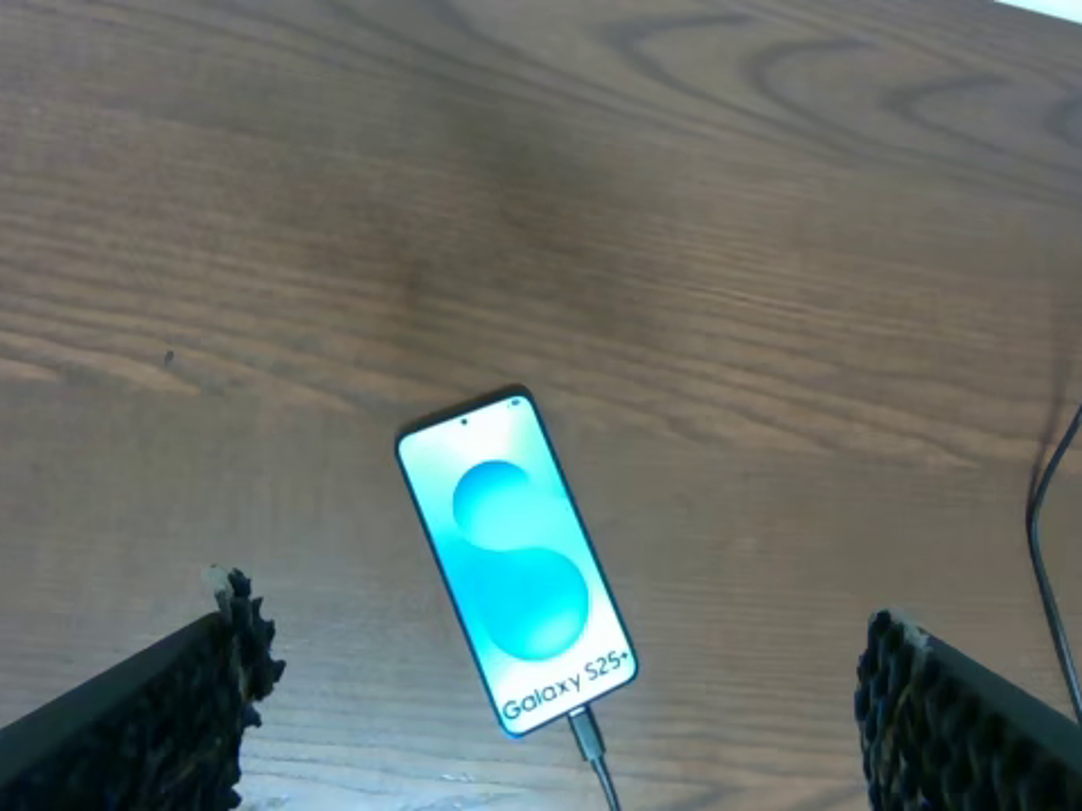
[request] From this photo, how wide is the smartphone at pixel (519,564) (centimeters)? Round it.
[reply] 7 centimeters.
